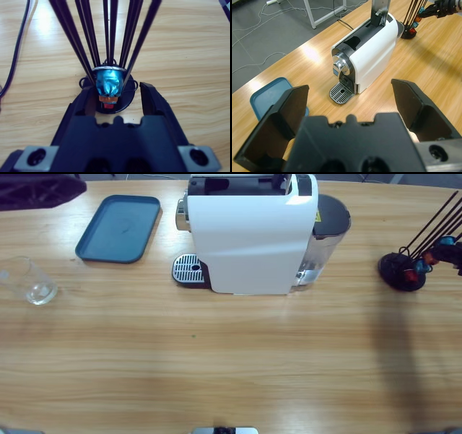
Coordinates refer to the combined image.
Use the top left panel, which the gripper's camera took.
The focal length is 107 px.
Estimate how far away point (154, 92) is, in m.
0.100
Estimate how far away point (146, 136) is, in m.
0.057
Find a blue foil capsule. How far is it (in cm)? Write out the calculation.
Location: (109, 83)
Edges: (109, 66), (109, 97)
Size in the image = 97 − 66 = 31 px
True size ≈ 3.0 cm
Distance from the camera = focal length × true size / size in the image = 107 × 3.0 / 31 = 10.4 cm
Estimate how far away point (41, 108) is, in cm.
20.9
